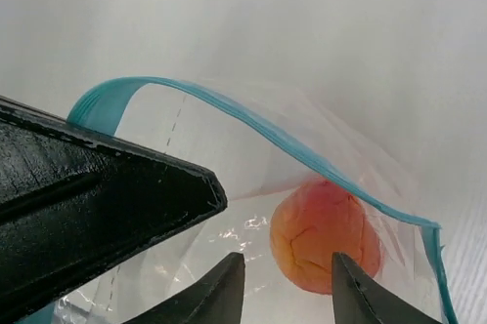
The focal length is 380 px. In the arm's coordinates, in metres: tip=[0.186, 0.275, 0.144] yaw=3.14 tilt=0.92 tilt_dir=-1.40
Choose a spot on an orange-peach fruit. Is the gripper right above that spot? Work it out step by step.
Orange-peach fruit: at (319, 222)
Spot straight below the gripper: (314, 246)
Error right in the image ≈ 0.003 m
Error up in the image ≈ 0.013 m
Image right, in the arm's axes = (cos(yaw), sin(yaw)) = (cos(3.14), sin(3.14)) = (-1.000, 0.002)
Image up, in the arm's axes = (-sin(yaw), cos(yaw)) = (-0.002, -1.000)
Move = error right × image right + error up × image up = 0.003 × (-1.000, 0.002) + 0.013 × (-0.002, -1.000) = (-0.003, -0.013) m
Goal = tip + move = (0.186, 0.275) + (-0.003, -0.013) = (0.183, 0.262) m
Length of the move = √((-0.003)² + (-0.013)²) = 0.013 m
Lined up (within 0.02 m)? 0.013 < 0.02, so yes
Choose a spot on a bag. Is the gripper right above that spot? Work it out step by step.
Bag: at (297, 157)
Spot straight below the gripper: (314, 246)
Error right in the image ≈ -0.023 m
Error up in the image ≈ 0.060 m
Image right, in the arm's axes = (cos(yaw), sin(yaw)) = (cos(3.14), sin(3.14)) = (-1.000, 0.002)
Image up, in the arm's axes = (-sin(yaw), cos(yaw)) = (-0.002, -1.000)
Move = error right × image right + error up × image up = -0.023 × (-1.000, 0.002) + 0.060 × (-0.002, -1.000) = (0.023, -0.060) m
Goal = tip + move = (0.186, 0.275) + (0.023, -0.060) = (0.209, 0.215) m
Length of the move = √(0.023² + (-0.060)²) = 0.064 m
Lined up (within 0.02 m)? 0.064 ≥ 0.02, so no
